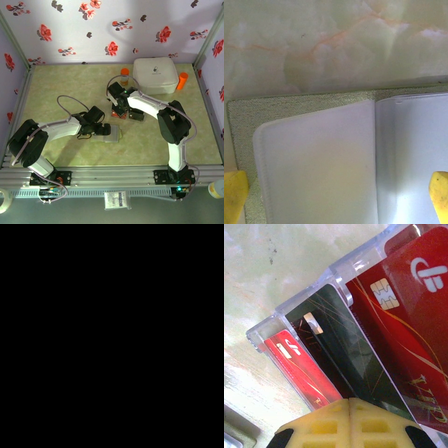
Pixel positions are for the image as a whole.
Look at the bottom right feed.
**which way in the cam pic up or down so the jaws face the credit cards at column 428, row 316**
up

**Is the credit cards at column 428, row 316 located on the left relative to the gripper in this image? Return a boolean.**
false

